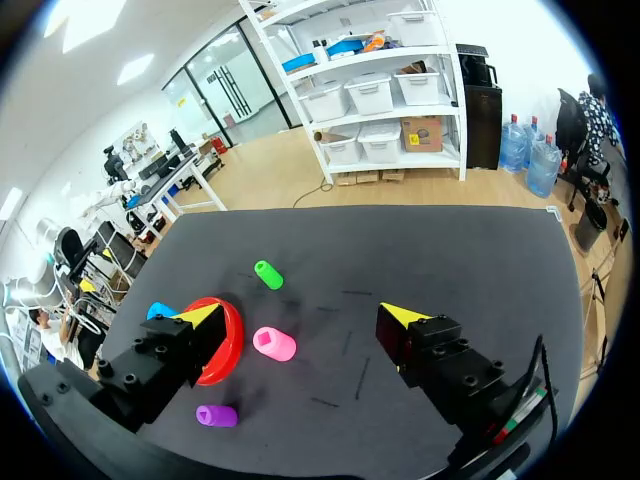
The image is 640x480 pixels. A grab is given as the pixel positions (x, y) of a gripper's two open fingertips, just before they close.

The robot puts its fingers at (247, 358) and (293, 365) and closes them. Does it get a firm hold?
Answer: No

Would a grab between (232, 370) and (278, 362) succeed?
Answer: No

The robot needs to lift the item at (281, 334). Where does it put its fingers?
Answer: [[268, 363], [286, 326]]

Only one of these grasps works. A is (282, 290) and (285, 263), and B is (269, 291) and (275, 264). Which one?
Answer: B

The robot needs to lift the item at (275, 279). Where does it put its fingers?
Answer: [[261, 287], [281, 267]]

